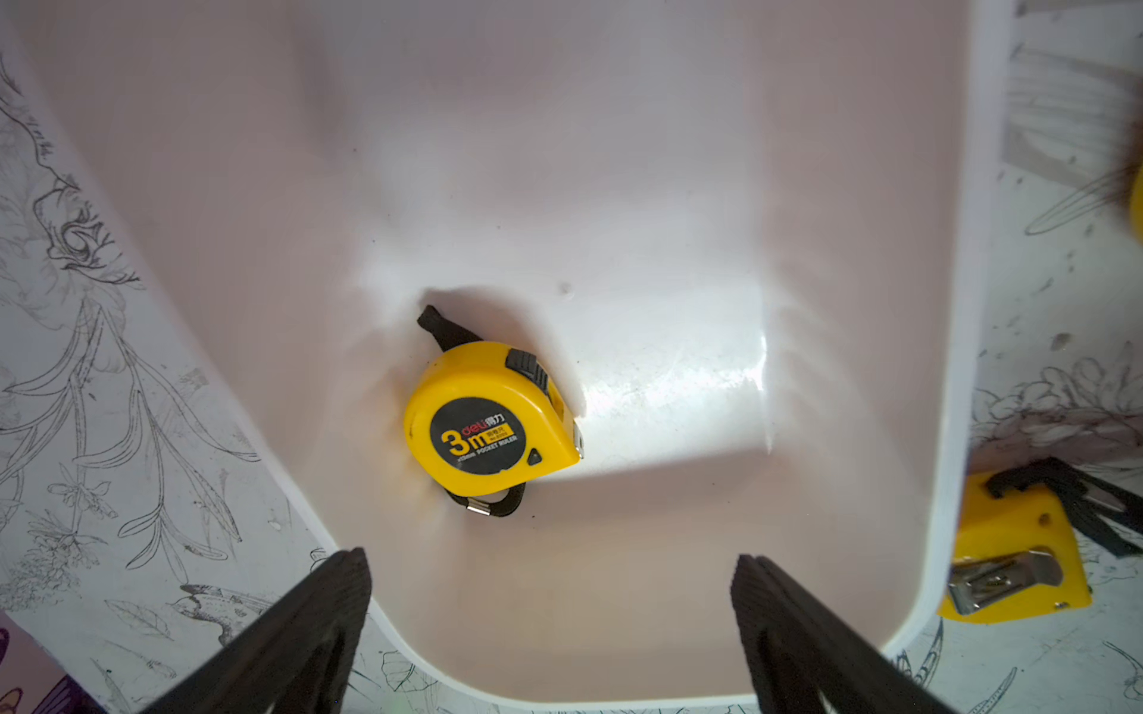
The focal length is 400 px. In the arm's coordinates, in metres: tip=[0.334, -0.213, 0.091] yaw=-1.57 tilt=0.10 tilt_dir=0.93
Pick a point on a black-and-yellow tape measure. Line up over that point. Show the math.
Black-and-yellow tape measure: pixel (490, 425)
Where the gripper would land: (570, 438)
Error right in the image ≈ -0.028 m
Error up in the image ≈ 0.005 m
Image right, in the arm's axes = (cos(yaw), sin(yaw)) = (cos(-1.57), sin(-1.57)) = (0.001, -1.000)
Image up, in the arm's axes = (-sin(yaw), cos(yaw)) = (1.000, 0.001)
Move = error right × image right + error up × image up = -0.028 × (0.001, -1.000) + 0.005 × (1.000, 0.001) = (0.005, 0.028) m
New position = tip + move = (0.334, -0.213) + (0.005, 0.028) = (0.339, -0.185) m
Distance to move = √(0.005² + 0.028²) = 0.028 m
Lined up before the move (within 0.02 m)? 0.028 ≥ 0.02, so no
